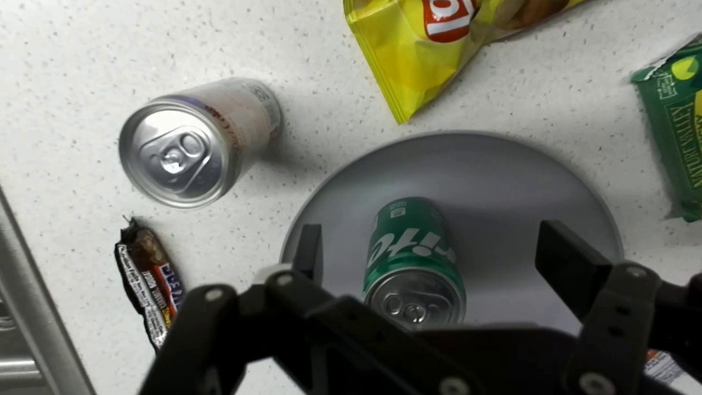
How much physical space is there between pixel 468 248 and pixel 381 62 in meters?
0.159

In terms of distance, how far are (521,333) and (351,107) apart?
215 millimetres

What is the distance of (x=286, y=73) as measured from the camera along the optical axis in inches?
10.84

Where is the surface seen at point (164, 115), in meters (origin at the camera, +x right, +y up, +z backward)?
(-0.087, 0.036, -0.184)

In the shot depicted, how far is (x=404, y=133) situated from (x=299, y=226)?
0.104 metres

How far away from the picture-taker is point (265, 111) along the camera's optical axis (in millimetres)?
247

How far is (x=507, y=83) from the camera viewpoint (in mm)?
271

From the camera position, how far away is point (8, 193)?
0.319m

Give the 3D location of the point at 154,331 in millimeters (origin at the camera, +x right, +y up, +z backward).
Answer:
(-165, -114, -330)

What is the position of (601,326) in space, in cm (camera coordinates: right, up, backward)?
(5.1, -2.8, -8.3)

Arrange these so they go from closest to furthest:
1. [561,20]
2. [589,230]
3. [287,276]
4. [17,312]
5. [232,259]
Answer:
[287,276] → [561,20] → [589,230] → [232,259] → [17,312]

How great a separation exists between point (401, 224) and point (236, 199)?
0.136 metres

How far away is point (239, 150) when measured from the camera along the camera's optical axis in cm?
19.8

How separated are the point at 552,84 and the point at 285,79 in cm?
18.1

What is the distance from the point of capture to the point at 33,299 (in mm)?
355

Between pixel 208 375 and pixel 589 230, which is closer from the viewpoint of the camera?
pixel 208 375

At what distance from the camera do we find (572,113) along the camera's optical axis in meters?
0.276

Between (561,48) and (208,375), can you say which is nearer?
(208,375)

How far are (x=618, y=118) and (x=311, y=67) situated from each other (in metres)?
0.214

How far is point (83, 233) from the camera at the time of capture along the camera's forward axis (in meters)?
0.329

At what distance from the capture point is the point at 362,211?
30.5cm

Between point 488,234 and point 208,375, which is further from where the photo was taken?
point 488,234

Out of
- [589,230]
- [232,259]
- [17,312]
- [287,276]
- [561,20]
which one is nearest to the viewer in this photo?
[287,276]
